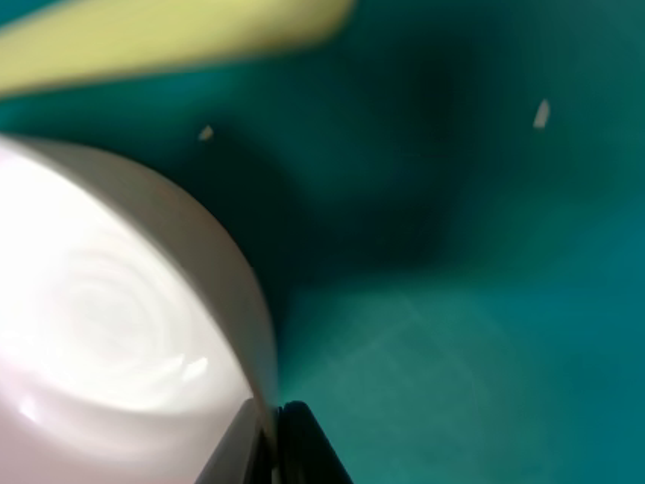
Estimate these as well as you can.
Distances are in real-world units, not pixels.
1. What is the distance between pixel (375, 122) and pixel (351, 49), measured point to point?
1.6 cm.
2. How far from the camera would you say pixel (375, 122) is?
10.6 cm.
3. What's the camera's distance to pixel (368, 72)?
10.3 cm.
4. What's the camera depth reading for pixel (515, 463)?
12.6 cm.
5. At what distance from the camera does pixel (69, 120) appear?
12.1 cm.
